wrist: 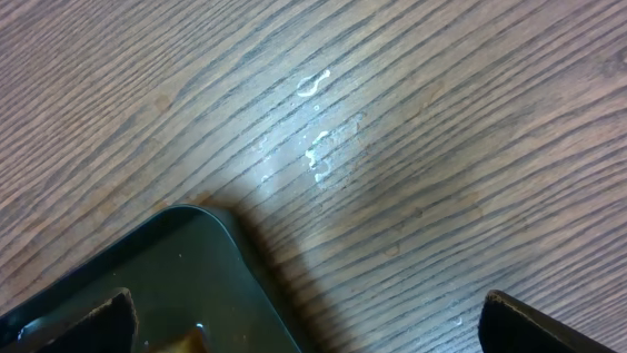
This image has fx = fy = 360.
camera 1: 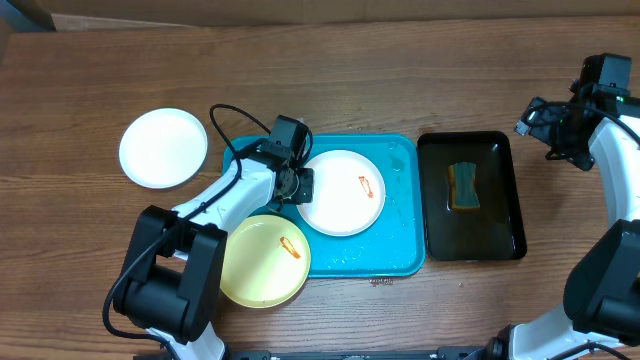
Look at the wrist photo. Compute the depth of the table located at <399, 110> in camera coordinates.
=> The picture puts the table located at <399, 110> at a depth of 0.200 m.
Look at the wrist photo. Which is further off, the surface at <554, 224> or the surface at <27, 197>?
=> Of the surface at <554, 224> and the surface at <27, 197>, the more remote from the camera is the surface at <27, 197>.
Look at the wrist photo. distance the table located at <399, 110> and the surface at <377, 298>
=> Straight-line distance, the table located at <399, 110> to the surface at <377, 298>: 0.108 m.
